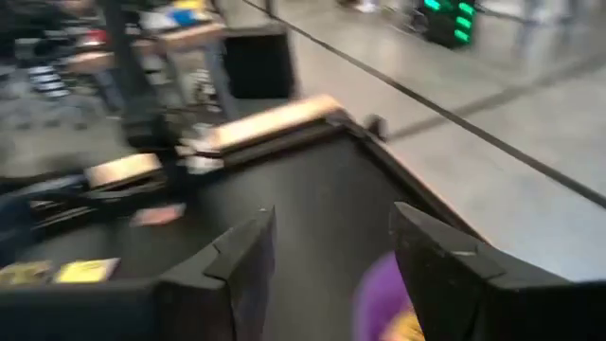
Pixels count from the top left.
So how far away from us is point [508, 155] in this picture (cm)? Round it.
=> 171
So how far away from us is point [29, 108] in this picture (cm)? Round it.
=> 318
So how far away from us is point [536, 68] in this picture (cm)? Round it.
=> 248
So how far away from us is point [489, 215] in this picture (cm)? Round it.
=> 142
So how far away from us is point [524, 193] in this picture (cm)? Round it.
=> 149
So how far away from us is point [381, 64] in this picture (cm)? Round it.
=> 298
